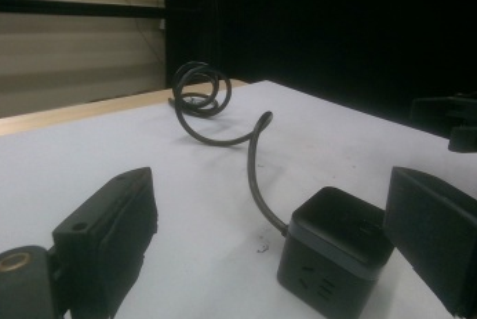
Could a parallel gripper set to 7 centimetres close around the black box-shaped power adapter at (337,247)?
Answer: yes
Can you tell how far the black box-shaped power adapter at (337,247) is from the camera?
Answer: 17.0 centimetres
